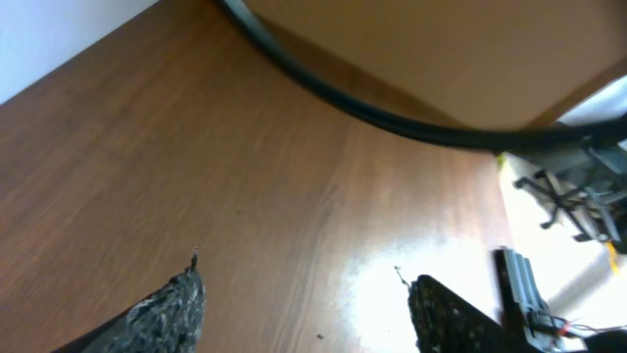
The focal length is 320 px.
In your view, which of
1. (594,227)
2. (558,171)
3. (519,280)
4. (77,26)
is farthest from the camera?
(558,171)

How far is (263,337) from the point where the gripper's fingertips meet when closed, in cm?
28.5

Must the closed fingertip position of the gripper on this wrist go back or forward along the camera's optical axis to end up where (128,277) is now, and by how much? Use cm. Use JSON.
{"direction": "forward", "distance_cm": 22.6}

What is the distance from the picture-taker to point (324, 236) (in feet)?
1.452

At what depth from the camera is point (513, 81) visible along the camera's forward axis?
0.684 metres

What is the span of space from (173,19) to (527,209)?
8.508 feet

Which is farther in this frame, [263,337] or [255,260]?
[255,260]

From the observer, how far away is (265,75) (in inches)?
23.45

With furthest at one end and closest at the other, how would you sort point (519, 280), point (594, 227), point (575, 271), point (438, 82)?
1. point (594, 227)
2. point (575, 271)
3. point (438, 82)
4. point (519, 280)

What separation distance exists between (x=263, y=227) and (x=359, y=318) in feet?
0.540

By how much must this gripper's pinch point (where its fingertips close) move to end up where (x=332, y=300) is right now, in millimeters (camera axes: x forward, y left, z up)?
(298, -24, -119)

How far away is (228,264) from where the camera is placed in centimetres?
36.9

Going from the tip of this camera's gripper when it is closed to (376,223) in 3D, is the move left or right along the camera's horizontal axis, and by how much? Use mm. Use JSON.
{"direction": "right", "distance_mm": 98}

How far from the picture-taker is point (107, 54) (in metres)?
0.476

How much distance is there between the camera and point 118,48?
0.491m

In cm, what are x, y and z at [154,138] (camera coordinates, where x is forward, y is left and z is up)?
(42.6, 21.5, 5.2)

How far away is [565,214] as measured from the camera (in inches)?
95.58

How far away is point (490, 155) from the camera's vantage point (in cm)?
76.0

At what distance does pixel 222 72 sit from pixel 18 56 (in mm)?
267

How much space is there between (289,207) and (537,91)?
61.2 cm

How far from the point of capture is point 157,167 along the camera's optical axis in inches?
15.87

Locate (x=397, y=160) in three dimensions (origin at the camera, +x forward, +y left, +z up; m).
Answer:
(0.604, -0.157, 0.032)

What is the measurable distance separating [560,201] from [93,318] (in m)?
3.022

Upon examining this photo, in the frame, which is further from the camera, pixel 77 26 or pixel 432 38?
pixel 432 38

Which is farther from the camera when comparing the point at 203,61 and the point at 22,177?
the point at 203,61

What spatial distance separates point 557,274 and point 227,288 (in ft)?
7.942

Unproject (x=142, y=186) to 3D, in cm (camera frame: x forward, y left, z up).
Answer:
(38.1, 20.6, -1.1)
